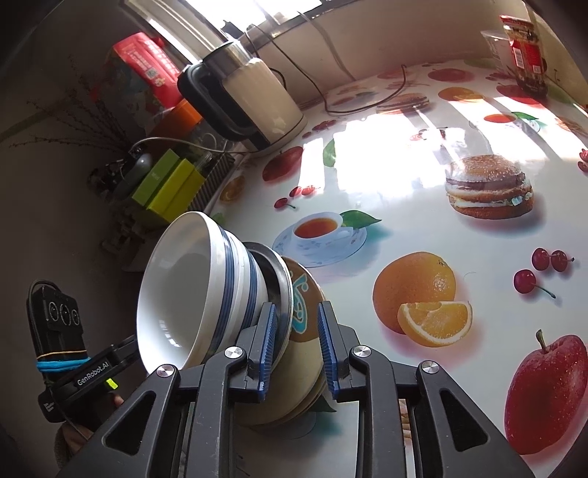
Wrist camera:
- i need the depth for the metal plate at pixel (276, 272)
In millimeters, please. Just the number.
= 145
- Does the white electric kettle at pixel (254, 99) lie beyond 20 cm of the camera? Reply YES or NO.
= YES
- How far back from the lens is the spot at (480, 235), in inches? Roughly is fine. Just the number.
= 5
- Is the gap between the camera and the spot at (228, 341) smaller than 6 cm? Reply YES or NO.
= NO
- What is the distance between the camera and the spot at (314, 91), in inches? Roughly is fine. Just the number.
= 19
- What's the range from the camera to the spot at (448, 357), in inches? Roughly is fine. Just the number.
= 4
